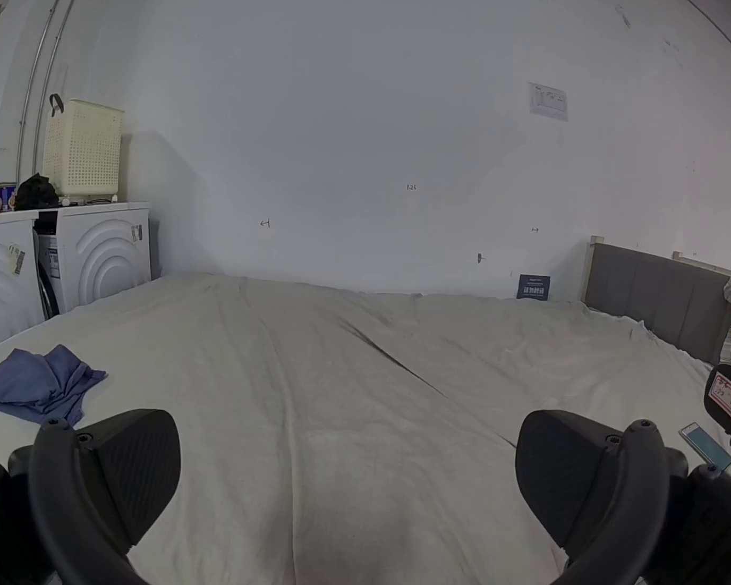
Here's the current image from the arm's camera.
Q1. Is pixel (262, 75) further back in the scene than pixel (152, 478)? True or false?
A1. True.

Q2. Quick one: depth of pixel (534, 240) in millimeters?
A2. 1276

Q3. distance camera pixel (87, 370)
Report lengths in millimeters.
A3. 417

Q4. distance camera pixel (385, 334)
Report lengths in millimeters.
A4. 832

Q5. Kindly provide the distance between pixel (534, 240) and pixel (433, 243). Report lengths in millimeters.
A5. 502

Q6. What's the length of the vector from pixel (262, 75) to pixel (570, 312) in millimeters?
A6. 1722

